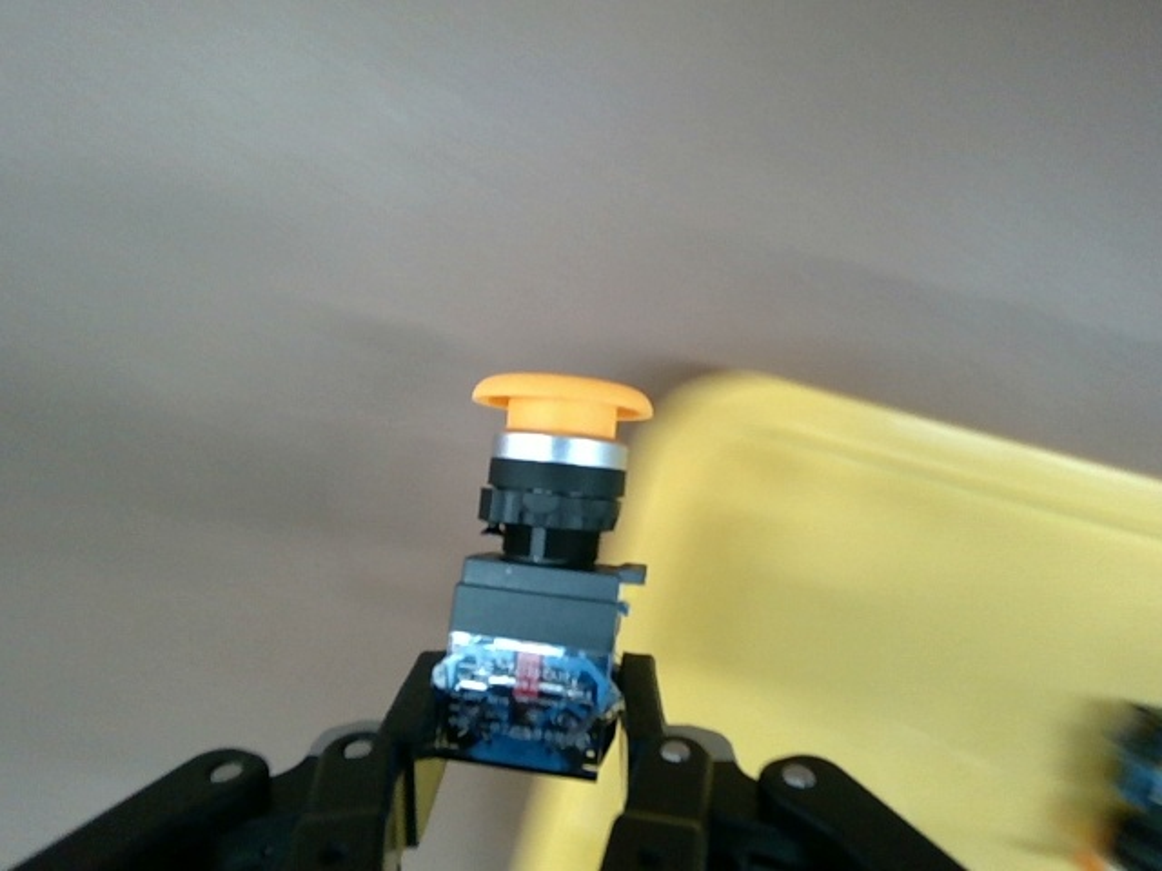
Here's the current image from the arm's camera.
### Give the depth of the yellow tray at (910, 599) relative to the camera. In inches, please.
roughly 10.4 in

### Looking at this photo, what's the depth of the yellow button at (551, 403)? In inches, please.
roughly 5.5 in

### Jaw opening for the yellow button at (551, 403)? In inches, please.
roughly 0.5 in

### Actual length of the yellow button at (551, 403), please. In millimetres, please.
roughly 38 mm

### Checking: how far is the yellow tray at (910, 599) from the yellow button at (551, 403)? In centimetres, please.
roughly 19.2 cm

